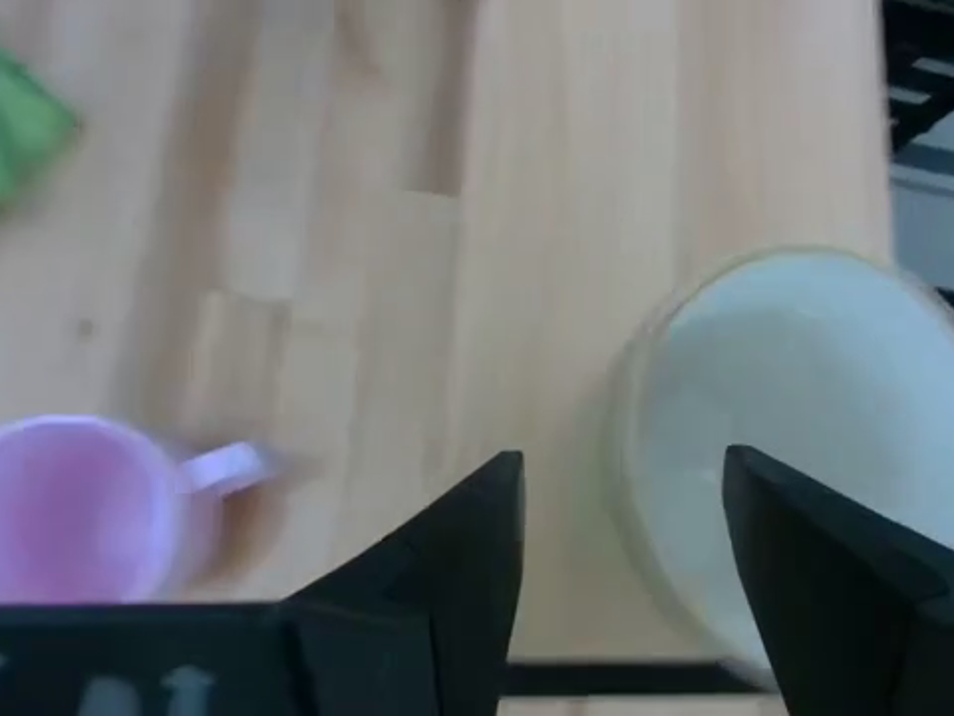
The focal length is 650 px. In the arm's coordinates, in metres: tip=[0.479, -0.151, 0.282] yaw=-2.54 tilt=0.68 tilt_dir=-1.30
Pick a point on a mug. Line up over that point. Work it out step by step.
Mug: pixel (76, 520)
Going straight down, the gripper lands at: (461, 530)
Offset right in the picture ≈ -0.192 m
Offset up in the picture ≈ 0.003 m
Picture right, in the arm's axes = (cos(yaw), sin(yaw)) = (cos(-2.54), sin(-2.54)) = (-0.824, -0.566)
Picture up, in the arm's axes = (-sin(yaw), cos(yaw)) = (0.566, -0.824)
Move = offset right · picture right + offset up · picture up = -0.192 · (-0.824, -0.566) + 0.003 · (0.566, -0.824) = (0.160, 0.106) m
Target = tip + move = (0.479, -0.151) + (0.160, 0.106) = (0.639, -0.045) m
Length of the move = √(0.160² + 0.106²) = 0.192 m
Lined up before moving (within 0.02 m)? 0.192 ≥ 0.02, so no
